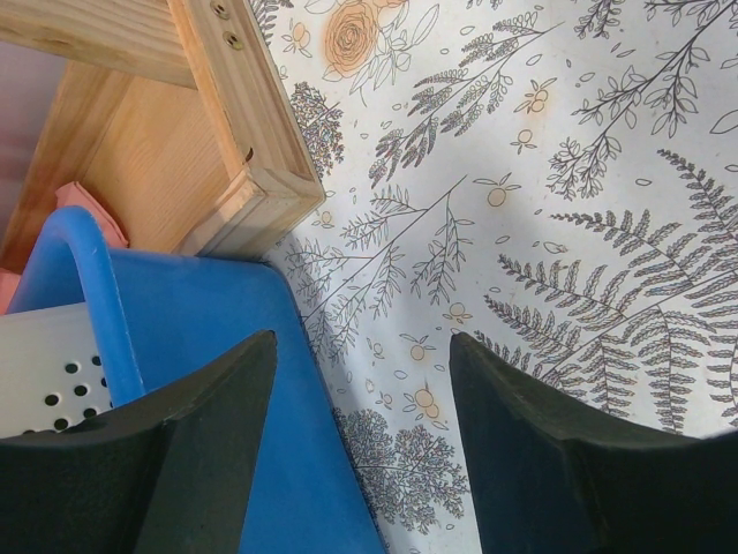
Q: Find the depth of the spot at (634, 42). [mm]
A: Roughly 161 millimetres from the viewpoint.
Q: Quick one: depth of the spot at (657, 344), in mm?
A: Its depth is about 165 millimetres.
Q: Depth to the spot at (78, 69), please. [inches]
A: 14.9 inches from the camera.
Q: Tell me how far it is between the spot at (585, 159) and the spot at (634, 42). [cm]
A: My estimate is 4.3 centimetres.
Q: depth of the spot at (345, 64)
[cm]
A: 24.9 centimetres.
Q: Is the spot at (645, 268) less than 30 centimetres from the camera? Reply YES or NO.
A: YES.
